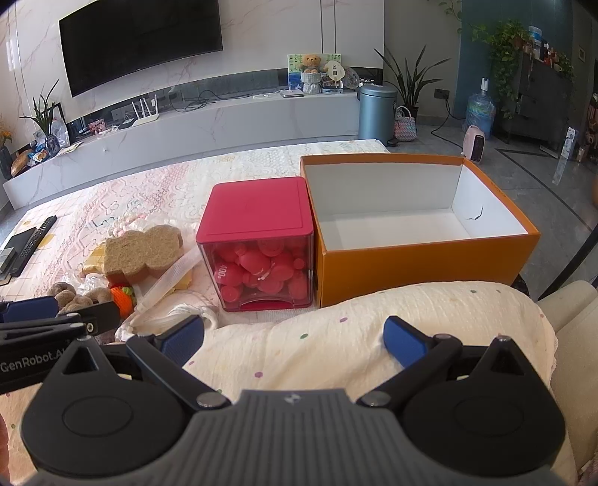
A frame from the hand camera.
Question: Does the pink box at 254,238 stretch wider than 5cm?
(A) Yes
(B) No
Answer: A

Question: What is the longest measurement of the pink box at 254,238?
(A) 15.9cm
(B) 26.7cm
Answer: A

Question: Check which of the leafy plant at 410,83 and the pink box at 254,238 is farther from the camera.
(A) the pink box
(B) the leafy plant
Answer: B

